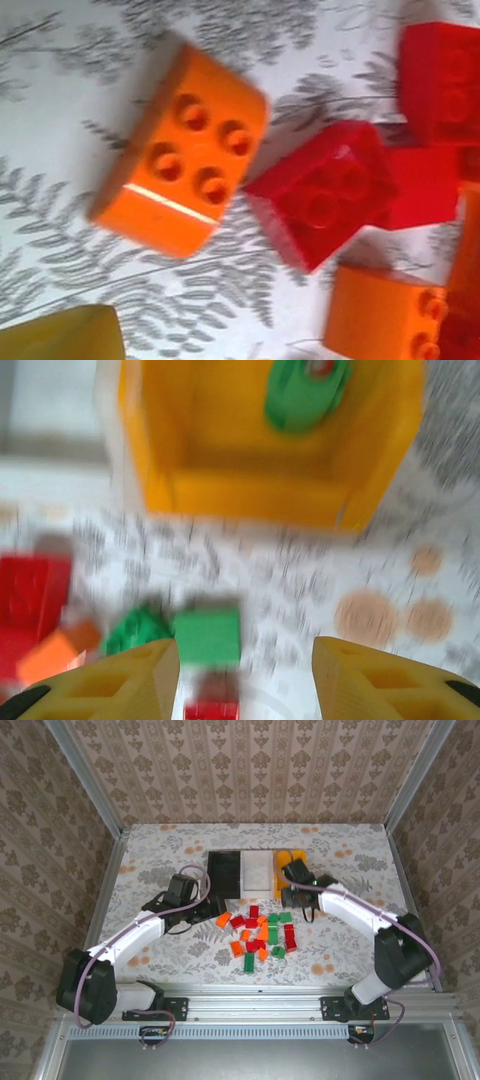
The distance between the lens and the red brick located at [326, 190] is 7.7 inches.
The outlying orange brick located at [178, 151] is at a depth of 6.8 inches.
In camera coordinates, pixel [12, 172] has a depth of 6.8 inches.
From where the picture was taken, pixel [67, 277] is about 7.2 inches away.
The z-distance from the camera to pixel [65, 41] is 6.8 inches.
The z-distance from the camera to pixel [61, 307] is 7.2 inches.
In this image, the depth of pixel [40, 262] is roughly 7.1 inches.
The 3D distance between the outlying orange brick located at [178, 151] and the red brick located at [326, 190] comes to 2.1 inches.
